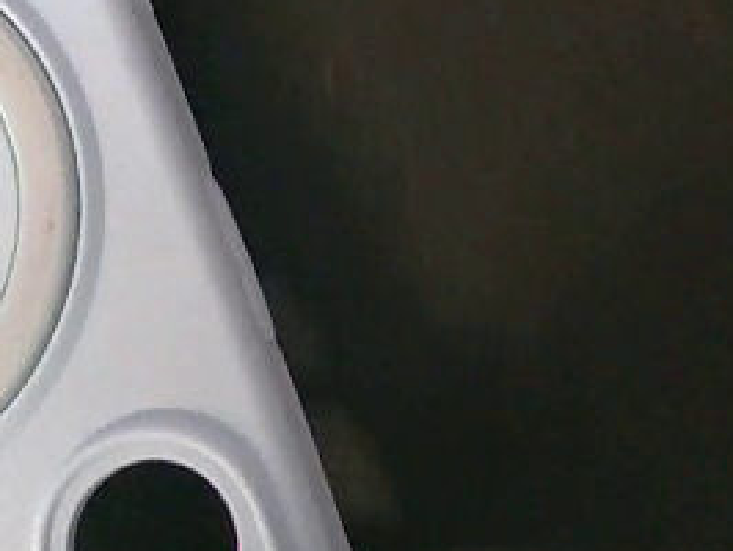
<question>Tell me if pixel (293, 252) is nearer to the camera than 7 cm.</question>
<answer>Nope</answer>
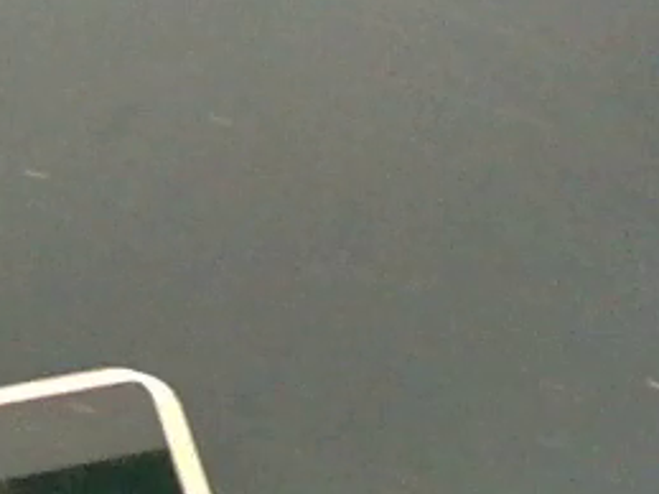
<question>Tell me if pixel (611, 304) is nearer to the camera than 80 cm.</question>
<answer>Yep</answer>
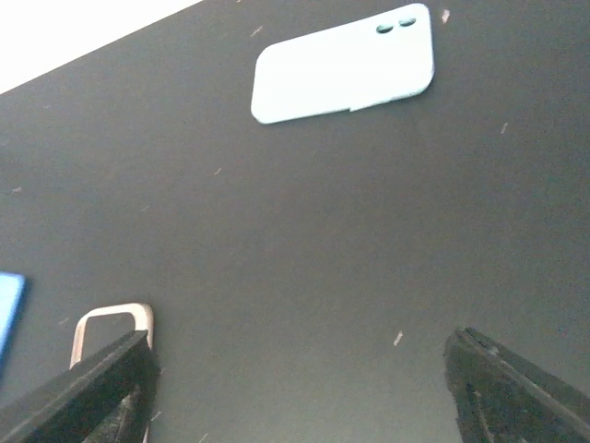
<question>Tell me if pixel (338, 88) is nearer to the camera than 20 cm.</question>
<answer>Nope</answer>
